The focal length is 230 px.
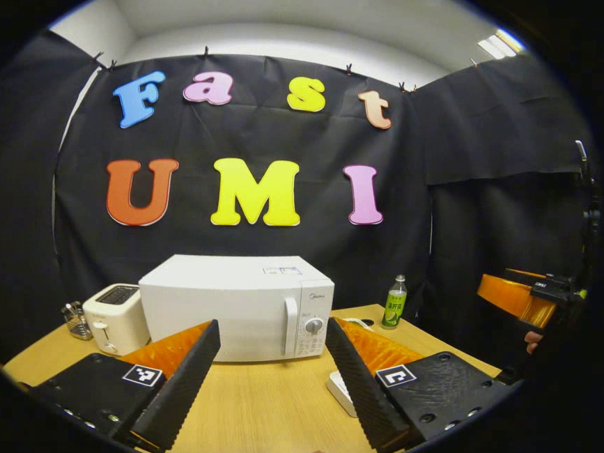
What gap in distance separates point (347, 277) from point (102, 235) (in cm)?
105.5

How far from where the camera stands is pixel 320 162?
90.2cm

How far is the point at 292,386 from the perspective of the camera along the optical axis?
36.0 centimetres

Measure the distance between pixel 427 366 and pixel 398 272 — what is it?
104.9 centimetres

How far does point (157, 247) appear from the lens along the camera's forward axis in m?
0.714

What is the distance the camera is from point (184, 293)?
1.180 ft

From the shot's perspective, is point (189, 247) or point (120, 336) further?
point (189, 247)

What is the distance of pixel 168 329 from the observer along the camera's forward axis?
0.352m

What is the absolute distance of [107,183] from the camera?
0.618m

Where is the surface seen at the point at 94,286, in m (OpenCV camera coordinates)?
(-0.878, 0.296, 0.609)

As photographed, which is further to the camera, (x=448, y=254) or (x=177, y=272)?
(x=448, y=254)

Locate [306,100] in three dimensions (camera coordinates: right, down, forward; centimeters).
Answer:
(3.6, -66.1, 88.5)

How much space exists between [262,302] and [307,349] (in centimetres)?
19.4

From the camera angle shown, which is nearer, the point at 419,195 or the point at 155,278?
the point at 155,278

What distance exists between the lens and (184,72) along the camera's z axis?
684 millimetres

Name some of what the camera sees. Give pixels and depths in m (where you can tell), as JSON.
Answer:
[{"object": "counter", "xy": [266, 405]}, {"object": "green bottle", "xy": [395, 302], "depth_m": 0.602}, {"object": "toaster", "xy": [115, 317], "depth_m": 0.308}, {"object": "small holder", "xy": [76, 320]}]

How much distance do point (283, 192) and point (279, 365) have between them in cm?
67.8

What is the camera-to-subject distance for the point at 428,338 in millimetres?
530
